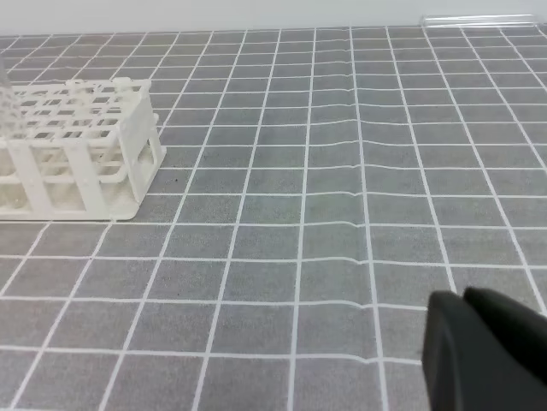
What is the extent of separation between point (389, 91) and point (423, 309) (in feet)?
1.020

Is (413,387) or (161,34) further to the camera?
(161,34)

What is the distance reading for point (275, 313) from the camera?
1.004ft

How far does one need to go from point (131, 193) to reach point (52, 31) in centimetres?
49.9

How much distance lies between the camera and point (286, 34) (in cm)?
71.4

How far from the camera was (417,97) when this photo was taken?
53.1 centimetres

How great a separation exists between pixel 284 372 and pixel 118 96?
257 millimetres

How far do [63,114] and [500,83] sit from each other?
0.429 metres

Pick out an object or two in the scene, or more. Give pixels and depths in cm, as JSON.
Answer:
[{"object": "holder", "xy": [82, 149], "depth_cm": 35.1}]

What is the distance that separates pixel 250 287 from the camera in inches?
12.79

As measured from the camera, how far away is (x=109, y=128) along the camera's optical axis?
0.364 m

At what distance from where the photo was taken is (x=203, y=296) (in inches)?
12.65

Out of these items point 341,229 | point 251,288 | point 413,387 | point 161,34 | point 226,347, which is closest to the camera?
point 413,387

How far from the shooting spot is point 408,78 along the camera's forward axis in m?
0.571

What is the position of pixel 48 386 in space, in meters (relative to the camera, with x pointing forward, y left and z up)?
(0.276, 0.114, -0.087)

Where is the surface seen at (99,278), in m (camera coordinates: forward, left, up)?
(0.340, 0.107, -0.038)

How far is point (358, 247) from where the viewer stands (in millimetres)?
350

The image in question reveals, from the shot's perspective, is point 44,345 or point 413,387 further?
point 44,345
